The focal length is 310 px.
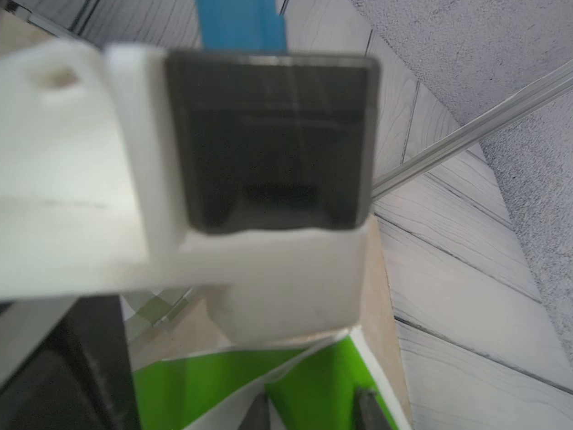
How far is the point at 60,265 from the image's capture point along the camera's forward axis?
4.7 centimetres

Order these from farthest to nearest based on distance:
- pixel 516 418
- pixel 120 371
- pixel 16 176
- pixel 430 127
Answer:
pixel 430 127 > pixel 516 418 > pixel 120 371 > pixel 16 176

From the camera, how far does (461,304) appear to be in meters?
0.505

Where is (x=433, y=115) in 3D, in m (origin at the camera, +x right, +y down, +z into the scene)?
(0.268, -0.167, 0.537)

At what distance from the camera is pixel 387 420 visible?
79 millimetres

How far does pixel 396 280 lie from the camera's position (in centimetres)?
59.8

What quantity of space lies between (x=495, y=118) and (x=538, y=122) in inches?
2.61

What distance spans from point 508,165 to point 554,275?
190 millimetres

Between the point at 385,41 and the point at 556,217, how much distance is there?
0.365m

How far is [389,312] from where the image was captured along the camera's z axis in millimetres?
550

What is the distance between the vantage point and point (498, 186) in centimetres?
51.8

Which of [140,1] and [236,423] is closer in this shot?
[236,423]

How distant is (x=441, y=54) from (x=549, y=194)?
0.892 ft

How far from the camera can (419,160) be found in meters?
0.594

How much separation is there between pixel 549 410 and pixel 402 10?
548 millimetres

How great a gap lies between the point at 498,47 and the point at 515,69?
0.063 m

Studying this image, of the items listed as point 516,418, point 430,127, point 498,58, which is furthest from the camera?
point 430,127

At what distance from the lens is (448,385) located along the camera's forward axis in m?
0.479

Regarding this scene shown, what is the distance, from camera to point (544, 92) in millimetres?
468

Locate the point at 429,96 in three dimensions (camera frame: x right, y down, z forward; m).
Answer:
(0.245, -0.186, 0.504)

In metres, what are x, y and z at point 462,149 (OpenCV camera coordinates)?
(0.346, -0.118, 0.570)

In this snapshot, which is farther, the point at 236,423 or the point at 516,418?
the point at 516,418

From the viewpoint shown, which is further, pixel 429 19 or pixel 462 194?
pixel 462 194
